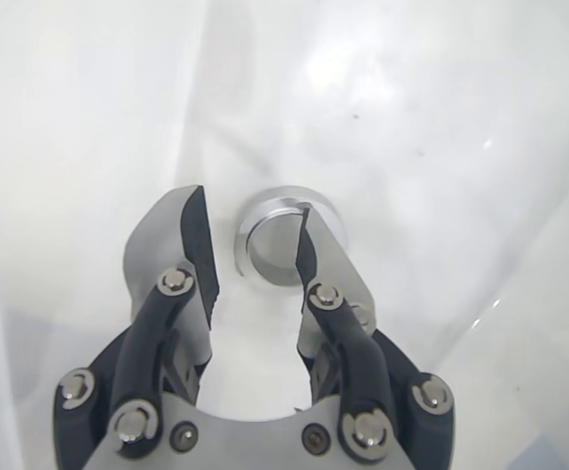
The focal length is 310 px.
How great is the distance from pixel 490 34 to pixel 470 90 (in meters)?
0.020

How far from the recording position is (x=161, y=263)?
0.093 m

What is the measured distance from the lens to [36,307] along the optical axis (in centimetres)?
16.0

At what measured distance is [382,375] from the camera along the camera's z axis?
0.074 metres

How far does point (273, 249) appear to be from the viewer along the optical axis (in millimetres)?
148

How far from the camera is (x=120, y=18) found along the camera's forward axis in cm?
10.2

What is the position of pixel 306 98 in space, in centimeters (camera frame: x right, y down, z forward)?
(0.9, -5.4, 12.3)

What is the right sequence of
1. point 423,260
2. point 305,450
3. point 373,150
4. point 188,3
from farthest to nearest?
point 423,260 > point 373,150 > point 188,3 > point 305,450

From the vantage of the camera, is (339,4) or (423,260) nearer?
(339,4)

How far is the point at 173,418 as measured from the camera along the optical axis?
0.200 feet

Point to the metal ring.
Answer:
(269, 260)

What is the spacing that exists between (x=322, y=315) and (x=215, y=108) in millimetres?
88

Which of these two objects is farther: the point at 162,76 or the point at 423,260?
the point at 423,260

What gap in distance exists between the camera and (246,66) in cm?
11.5

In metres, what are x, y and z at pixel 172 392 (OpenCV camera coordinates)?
(-0.026, 0.037, 0.070)

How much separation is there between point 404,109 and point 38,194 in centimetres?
16.7

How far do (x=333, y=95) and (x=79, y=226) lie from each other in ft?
0.430

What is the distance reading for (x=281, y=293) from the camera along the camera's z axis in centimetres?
16.7
